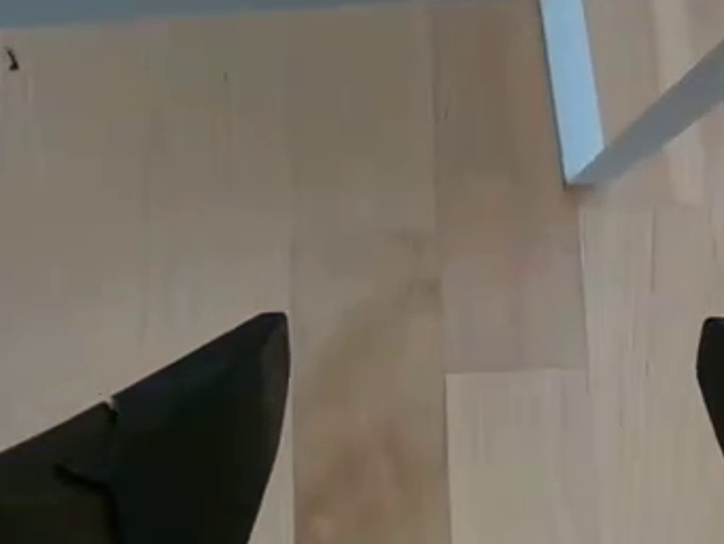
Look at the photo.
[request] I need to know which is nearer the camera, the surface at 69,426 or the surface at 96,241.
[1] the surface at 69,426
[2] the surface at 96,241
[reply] 1
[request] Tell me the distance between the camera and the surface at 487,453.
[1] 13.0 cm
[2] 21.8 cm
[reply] 2
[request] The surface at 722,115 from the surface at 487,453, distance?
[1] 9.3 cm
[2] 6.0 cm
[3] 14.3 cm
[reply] 3
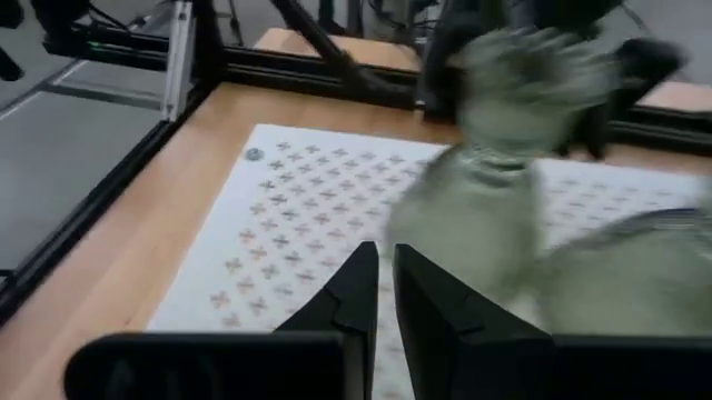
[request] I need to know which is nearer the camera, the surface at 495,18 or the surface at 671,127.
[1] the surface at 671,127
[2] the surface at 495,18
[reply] 2
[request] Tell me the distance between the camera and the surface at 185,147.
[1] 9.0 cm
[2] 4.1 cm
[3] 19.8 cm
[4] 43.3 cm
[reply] 4
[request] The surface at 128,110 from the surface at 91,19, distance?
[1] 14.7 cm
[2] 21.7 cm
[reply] 2
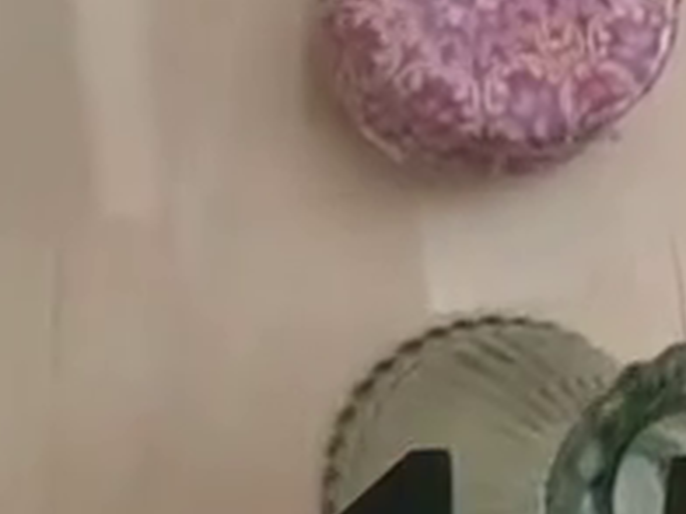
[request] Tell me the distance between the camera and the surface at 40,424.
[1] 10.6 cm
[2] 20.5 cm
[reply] 2
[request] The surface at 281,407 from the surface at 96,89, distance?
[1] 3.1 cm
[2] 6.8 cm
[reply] 2
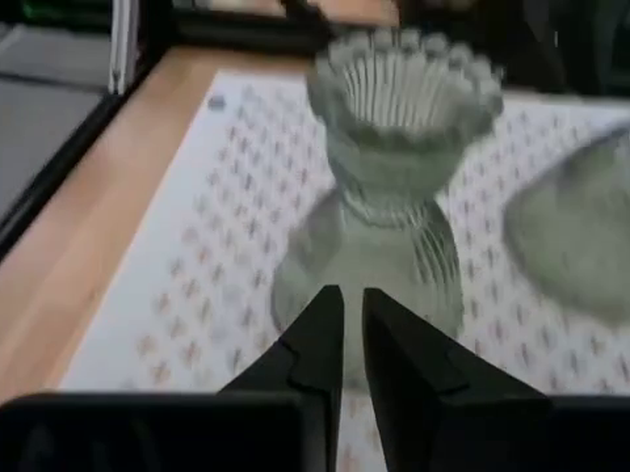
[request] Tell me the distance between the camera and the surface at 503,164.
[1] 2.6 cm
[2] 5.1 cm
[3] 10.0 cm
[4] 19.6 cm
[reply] 4
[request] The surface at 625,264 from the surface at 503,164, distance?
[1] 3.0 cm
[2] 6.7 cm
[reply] 2
